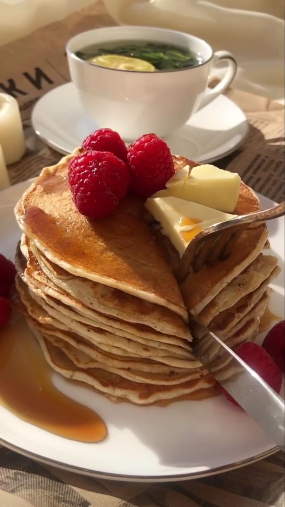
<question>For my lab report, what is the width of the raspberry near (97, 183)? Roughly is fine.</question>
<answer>3 centimeters</answer>
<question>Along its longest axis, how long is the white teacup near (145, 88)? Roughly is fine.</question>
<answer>10 centimeters</answer>
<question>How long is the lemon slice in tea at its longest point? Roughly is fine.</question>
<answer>4 centimeters</answer>
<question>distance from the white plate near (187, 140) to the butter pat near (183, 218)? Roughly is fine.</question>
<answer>16 centimeters</answer>
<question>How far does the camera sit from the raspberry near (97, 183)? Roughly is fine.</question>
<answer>31 centimeters</answer>
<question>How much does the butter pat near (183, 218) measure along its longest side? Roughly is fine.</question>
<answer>4 centimeters</answer>
